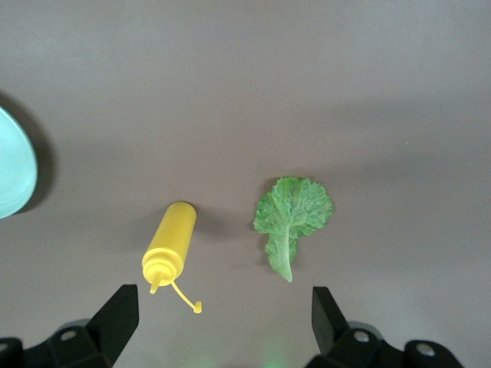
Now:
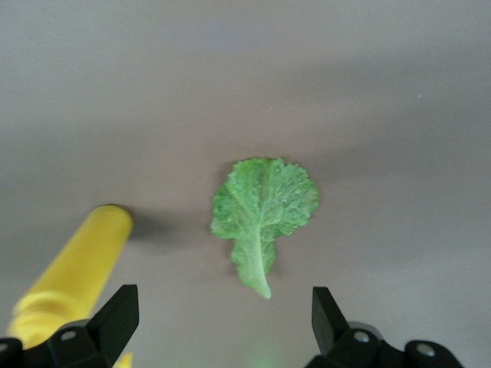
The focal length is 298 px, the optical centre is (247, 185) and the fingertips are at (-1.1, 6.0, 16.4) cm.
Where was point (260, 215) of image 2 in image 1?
[290, 217]
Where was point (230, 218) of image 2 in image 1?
[267, 219]
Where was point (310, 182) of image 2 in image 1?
[327, 197]
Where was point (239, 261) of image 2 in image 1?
[271, 252]
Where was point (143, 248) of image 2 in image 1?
[200, 237]
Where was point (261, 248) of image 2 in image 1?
[288, 243]
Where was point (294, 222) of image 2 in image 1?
[314, 225]
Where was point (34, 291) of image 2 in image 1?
[153, 248]
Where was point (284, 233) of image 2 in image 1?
[305, 234]
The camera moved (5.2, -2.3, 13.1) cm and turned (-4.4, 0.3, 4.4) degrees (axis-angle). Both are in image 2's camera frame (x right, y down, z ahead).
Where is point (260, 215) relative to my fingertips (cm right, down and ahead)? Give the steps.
Same point in image 1: (290, 217)
Lens distortion: small
Without the rotation = (290, 217) rotated by (4.4, -0.3, -4.4) degrees = (290, 191)
Shift in x = 290 - 260 = 30 px
Pixels from centre = 290 - 247 = 43 px
Depth = (focal length * move right - pixels from centre * move ahead) / shift = (298 * 5.2 - 43 * 13.1) / 30 = (1549.6 - 563.3) / 30 = 986.3 / 30 = 32.9 cm
Right of the camera = (x - centre x) * depth / focal length = (260 - 247) * 32.9 / 298 = 1.4 cm
Down from the camera = (y - centre y) * depth / focal length = (215 - 185) * 32.9 / 298 = 3.3 cm
From the fingertips = (right, down, depth) - fingertips = (1.4, 3.3, 32.9) - (-1.1, 6.0, 16.4) = (2.5, -2.7, 16.5) cm
Between the fingers? no
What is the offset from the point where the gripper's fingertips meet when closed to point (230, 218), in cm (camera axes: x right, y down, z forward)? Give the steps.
Same point in image 1: (267, 219)
Lens distortion: small
Without the rotation = (267, 219) rotated by (4.4, -0.3, -4.4) degrees = (267, 194)
Shift in x = 267 - 230 = 37 px
Pixels from centre = 267 - 247 = 20 px
Depth = (focal length * move right - pixels from centre * move ahead) / shift = (298 * 5.2 - 20 * 13.1) / 37 = (1549.6 - 262) / 37 = 1287.6 / 37 = 34.8 cm
Right of the camera = (x - centre x) * depth / focal length = (230 - 247) * 34.8 / 298 = -2.0 cm
Down from the camera = (y - centre y) * depth / focal length = (218 - 185) * 34.8 / 298 = 3.9 cm
From the fingertips = (right, down, depth) - fingertips = (-2.0, 3.9, 34.8) - (-1.1, 6.0, 16.4) = (-0.9, -2.1, 18.4) cm
Between the fingers? no
